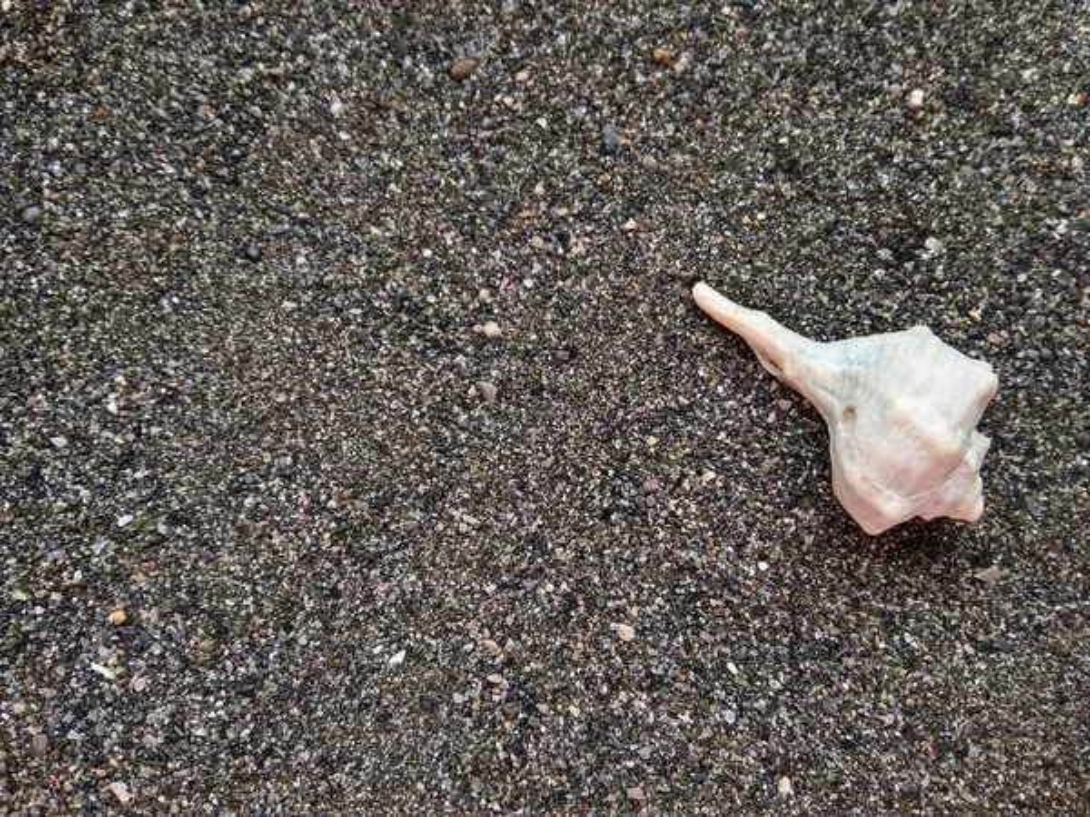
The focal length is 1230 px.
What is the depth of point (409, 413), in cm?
23.4
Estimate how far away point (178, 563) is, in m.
0.227
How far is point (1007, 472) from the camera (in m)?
0.232
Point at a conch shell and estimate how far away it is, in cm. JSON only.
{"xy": [881, 414], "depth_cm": 21.9}
